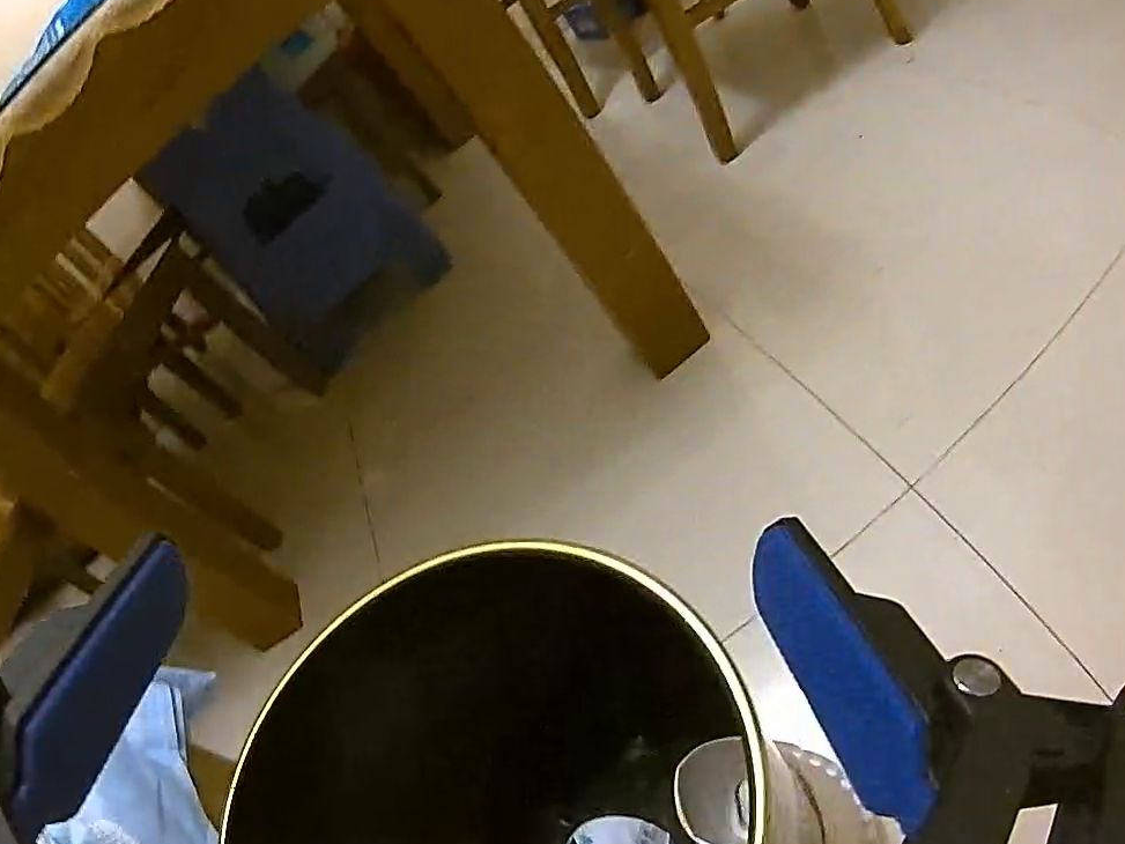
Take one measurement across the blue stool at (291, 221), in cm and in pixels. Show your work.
Real size: about 35.6 cm
Edge pixels: (232, 278), (364, 153)
Apparent size = sqrt((364 - 232)^2 + (278 - 153)^2) = 182 px
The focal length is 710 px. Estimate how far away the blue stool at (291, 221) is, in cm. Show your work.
Depth = focal length * real size / apparent size = 710 * 35.6 / 182 = 138.9 cm
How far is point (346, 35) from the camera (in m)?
1.736
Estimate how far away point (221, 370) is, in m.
1.880
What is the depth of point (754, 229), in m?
0.992
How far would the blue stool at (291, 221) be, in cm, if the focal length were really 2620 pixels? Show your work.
Depth = focal length * real size / apparent size = 2620 * 35.6 / 182 = 512.5 cm
